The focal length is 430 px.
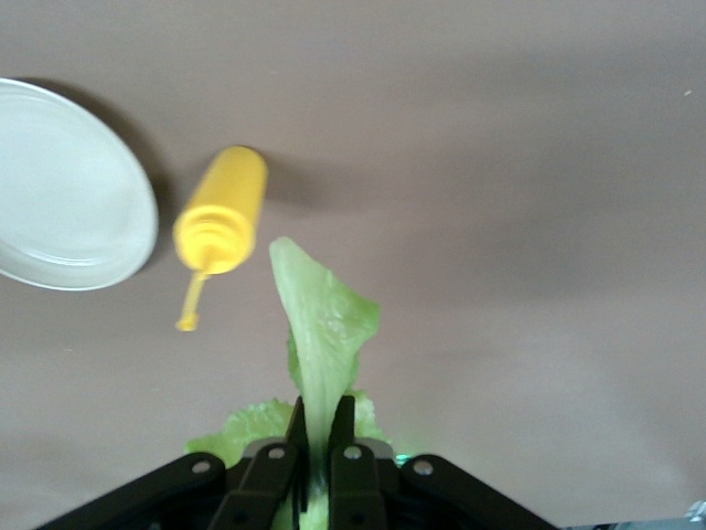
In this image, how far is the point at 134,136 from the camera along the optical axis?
1.212 ft

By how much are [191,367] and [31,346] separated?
0.595 feet

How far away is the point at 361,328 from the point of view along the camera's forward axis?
167 millimetres

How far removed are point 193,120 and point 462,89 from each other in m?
0.231

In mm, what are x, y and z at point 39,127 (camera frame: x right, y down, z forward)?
(-267, -117, 356)

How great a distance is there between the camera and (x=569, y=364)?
0.548m

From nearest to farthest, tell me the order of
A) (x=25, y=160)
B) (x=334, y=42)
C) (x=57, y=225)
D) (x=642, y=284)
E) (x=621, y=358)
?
(x=334, y=42) → (x=25, y=160) → (x=57, y=225) → (x=642, y=284) → (x=621, y=358)

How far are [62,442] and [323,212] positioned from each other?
20.03 inches

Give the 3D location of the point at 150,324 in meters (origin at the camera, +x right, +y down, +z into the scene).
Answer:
(-0.233, 0.065, 0.482)

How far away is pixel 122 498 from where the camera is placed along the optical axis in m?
0.099

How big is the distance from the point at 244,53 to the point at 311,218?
15.3cm

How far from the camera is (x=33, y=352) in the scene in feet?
1.633

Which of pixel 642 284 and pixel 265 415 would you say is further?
pixel 642 284

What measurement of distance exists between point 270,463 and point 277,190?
1.044 ft

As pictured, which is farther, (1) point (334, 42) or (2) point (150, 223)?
(2) point (150, 223)

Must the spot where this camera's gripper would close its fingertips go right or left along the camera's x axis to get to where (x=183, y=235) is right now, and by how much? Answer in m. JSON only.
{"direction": "left", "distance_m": 0.093}

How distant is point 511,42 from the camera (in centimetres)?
34.2

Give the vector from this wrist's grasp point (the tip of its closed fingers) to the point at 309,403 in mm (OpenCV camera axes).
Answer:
(-5, -14, -20)

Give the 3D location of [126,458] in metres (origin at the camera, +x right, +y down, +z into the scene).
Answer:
(-0.333, 0.278, 0.613)

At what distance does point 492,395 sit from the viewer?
0.573 m

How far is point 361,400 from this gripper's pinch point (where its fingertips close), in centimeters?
1.8

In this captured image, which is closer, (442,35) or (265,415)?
(265,415)

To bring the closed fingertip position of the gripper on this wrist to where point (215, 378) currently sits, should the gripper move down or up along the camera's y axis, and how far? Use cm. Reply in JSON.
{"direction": "down", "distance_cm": 8.0}

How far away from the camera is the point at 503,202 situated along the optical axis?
417 mm

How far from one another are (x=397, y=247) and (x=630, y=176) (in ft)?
0.770

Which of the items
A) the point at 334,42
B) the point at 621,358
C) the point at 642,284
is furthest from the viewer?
the point at 621,358

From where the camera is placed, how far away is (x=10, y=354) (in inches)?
19.61
